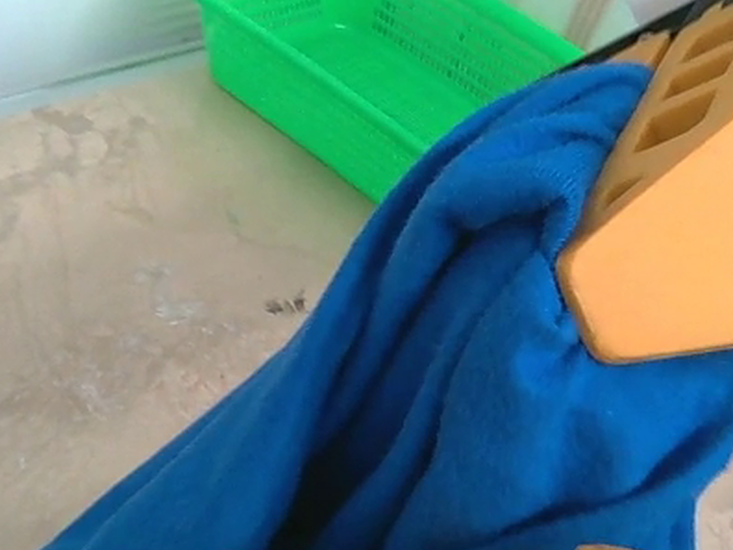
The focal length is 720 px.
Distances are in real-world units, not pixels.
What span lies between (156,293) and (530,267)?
0.42 m

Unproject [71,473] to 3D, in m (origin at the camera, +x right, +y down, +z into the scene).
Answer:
(-0.155, 0.105, 0.380)

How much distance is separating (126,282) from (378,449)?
0.40m

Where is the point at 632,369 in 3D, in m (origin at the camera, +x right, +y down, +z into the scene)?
(0.036, 0.013, 0.095)

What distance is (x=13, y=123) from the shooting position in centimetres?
56.6

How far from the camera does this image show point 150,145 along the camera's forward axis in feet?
1.91

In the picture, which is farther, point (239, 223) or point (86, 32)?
point (86, 32)

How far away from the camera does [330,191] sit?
593 millimetres

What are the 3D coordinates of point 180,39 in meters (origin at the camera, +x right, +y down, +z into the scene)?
(-0.195, -0.246, 0.782)

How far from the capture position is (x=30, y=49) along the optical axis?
0.66m

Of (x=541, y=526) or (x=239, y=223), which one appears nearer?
(x=541, y=526)

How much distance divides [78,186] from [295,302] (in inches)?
7.15

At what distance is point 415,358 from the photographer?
107 millimetres

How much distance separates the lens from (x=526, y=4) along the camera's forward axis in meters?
0.71

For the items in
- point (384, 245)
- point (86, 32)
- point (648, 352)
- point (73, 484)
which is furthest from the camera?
point (86, 32)

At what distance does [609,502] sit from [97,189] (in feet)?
1.66

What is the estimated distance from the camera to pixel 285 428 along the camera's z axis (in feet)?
0.35

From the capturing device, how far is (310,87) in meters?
0.55

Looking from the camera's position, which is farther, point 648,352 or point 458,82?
point 458,82

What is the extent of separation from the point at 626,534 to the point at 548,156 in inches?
2.02

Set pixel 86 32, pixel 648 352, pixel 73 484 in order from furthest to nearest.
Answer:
pixel 86 32
pixel 73 484
pixel 648 352

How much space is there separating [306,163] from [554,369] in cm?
53.5

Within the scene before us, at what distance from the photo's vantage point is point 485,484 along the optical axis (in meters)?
0.09
